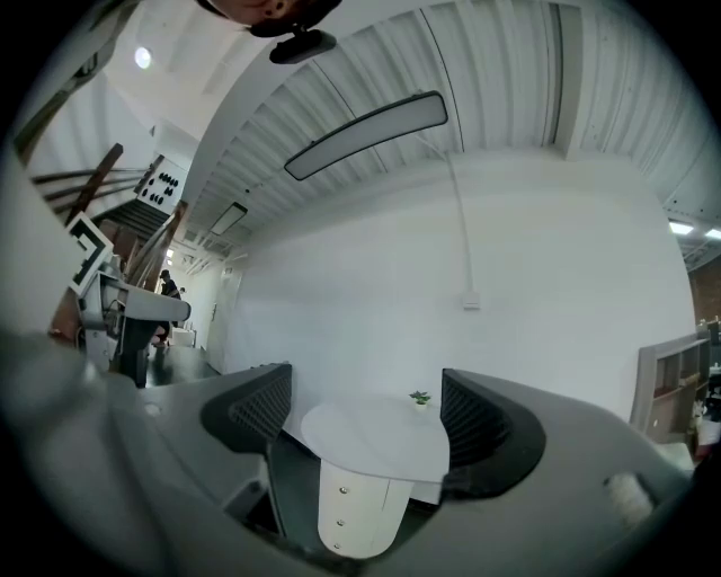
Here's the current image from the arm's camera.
Input: Depth to the point at (352,349), please. Use feet. Number only.
Output: 3.5
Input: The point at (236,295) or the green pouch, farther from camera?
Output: Not in this picture
Input: The point at (290,267) to the point at (260,243), how far in feet? Number only.
Output: 3.7
